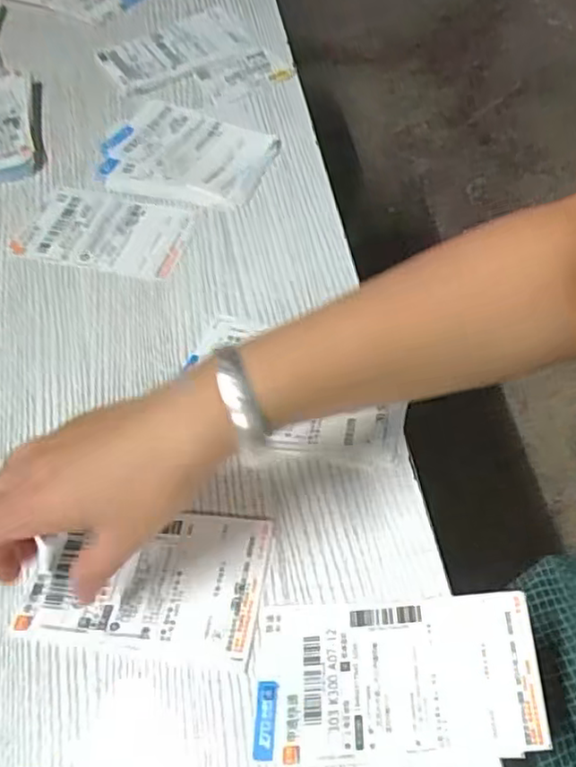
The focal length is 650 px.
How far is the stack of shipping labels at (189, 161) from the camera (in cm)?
53.7
